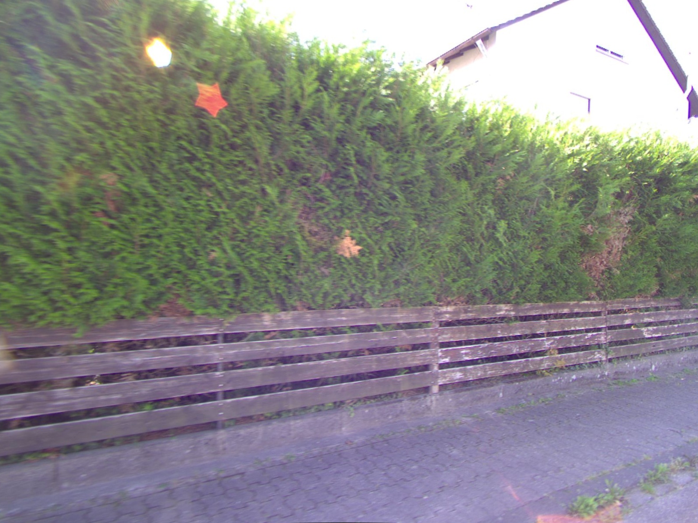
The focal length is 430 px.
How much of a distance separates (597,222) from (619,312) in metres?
1.54

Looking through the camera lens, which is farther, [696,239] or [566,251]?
[696,239]

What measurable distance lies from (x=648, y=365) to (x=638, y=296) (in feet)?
3.27

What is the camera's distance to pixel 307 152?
3274mm

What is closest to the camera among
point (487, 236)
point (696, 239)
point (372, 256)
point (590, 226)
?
point (372, 256)

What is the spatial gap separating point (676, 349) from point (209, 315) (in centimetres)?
712

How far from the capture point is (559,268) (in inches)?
198

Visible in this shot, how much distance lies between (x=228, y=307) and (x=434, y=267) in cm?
201

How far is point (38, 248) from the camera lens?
2.47m

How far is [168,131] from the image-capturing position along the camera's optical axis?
8.80ft

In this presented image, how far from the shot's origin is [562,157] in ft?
15.6

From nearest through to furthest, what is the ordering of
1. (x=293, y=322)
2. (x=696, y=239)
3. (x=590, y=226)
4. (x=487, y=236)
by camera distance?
(x=293, y=322) → (x=487, y=236) → (x=590, y=226) → (x=696, y=239)

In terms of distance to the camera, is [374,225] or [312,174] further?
[374,225]

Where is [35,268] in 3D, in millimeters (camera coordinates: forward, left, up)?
(2537, 1865, -41)

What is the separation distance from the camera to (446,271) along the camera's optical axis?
4264mm

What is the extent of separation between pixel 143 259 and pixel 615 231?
5.20 m

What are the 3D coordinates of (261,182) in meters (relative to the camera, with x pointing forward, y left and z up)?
(3.20, 0.65, 0.56)

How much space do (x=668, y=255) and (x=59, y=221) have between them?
277 inches

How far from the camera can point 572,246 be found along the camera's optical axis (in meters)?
5.05

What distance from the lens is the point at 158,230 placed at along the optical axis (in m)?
2.85

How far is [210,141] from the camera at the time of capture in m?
2.91

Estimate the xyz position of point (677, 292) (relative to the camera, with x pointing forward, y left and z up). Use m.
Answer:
(6.65, -5.06, -0.46)

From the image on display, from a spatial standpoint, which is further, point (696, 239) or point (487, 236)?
point (696, 239)
